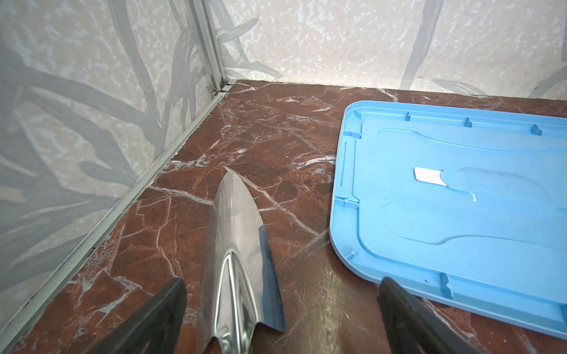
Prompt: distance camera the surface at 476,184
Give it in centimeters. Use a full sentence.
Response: The depth of the surface at 476,184 is 20.8 cm.

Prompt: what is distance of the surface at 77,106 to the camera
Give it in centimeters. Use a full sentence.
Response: The distance between the lens and the surface at 77,106 is 23.1 cm.

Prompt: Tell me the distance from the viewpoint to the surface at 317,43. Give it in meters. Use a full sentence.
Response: Seen from the camera, the surface at 317,43 lies at a depth of 0.373 m.

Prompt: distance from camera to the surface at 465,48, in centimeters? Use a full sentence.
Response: In this image, the depth of the surface at 465,48 is roughly 32.7 cm.

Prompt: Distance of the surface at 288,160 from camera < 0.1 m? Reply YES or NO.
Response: NO

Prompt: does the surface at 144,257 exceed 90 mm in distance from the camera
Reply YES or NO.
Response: YES

